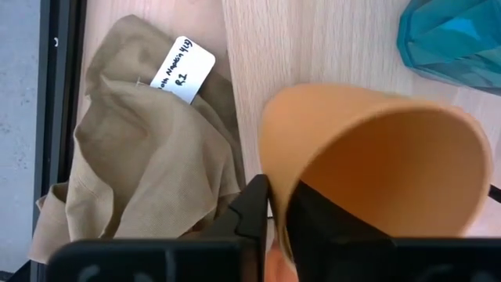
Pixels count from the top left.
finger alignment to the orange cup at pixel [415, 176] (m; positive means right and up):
[+0.064, +0.002]
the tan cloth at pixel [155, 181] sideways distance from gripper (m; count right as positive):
-0.067
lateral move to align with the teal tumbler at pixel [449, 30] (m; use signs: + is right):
+0.084
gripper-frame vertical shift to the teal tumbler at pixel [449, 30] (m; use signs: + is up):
+0.065
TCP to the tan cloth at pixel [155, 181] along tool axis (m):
0.035
